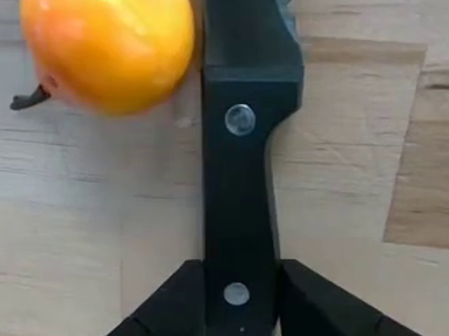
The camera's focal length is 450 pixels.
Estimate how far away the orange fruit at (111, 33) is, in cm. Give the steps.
Real size ≈ 2.8 cm
Edge pixels: (24, 33), (194, 33)
Size in the image = 194 - 24 = 170 px
Depth = focal length * real size / size in the image = 450 * 2.8 / 170 = 7.4 cm
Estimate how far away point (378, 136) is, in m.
0.093
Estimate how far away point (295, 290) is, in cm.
8.8
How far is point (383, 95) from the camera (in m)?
0.090
